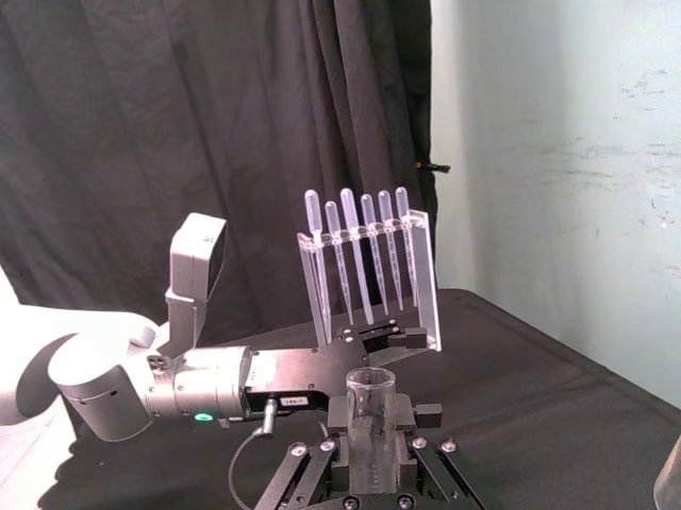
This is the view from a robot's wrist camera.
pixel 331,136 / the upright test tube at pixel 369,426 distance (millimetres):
909
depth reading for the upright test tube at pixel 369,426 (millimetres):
150
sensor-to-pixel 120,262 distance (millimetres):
1176
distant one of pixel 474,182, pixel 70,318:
pixel 474,182
